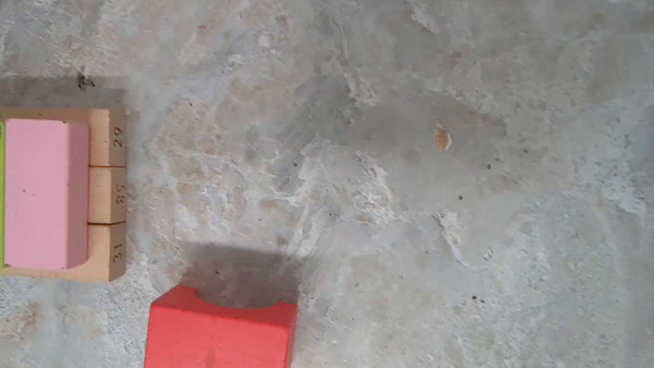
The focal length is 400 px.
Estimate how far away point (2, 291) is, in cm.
20.7
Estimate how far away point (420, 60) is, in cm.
18.4
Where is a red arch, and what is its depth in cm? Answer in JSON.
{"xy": [217, 340], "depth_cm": 16.8}
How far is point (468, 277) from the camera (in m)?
0.185
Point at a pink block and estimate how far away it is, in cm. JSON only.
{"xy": [39, 194], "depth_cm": 17.2}
